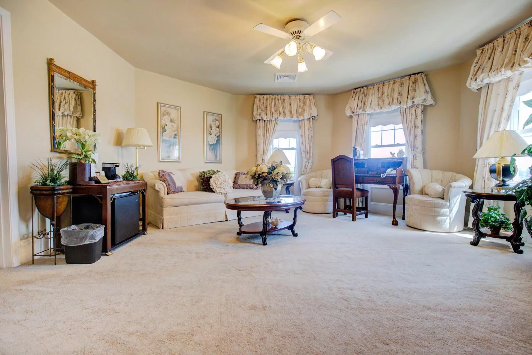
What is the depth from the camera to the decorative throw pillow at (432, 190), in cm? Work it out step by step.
Edges: (423, 189), (444, 189)
Real size across the line of sight ≈ 32.0 cm
Size in pixels = 444 - 423 = 21 px
Focal length ≈ 250 px
Depth = focal length * real size / size in pixels = 250 * 32.0 / 21 = 381.0 cm
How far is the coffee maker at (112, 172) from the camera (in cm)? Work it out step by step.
Edges: (102, 164), (120, 164)
Real size across the line of sight ≈ 23.1 cm
Size in pixels = 120 - 102 = 18 px
Depth = focal length * real size / size in pixels = 250 * 23.1 / 18 = 320.8 cm
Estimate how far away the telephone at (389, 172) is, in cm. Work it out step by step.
Edges: (380, 175), (396, 171)
Real size across the line of sight ≈ 28.8 cm
Size in pixels = sqrt((396 - 380)^2 + (175 - 171)^2) = 16 px
Depth = focal length * real size / size in pixels = 250 * 28.8 / 16 = 450.0 cm
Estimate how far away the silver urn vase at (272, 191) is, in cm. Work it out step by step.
Edges: (260, 189), (281, 189)
Real size across the line of sight ≈ 26.8 cm
Size in pixels = 281 - 260 = 21 px
Depth = focal length * real size / size in pixels = 250 * 26.8 / 21 = 319.0 cm
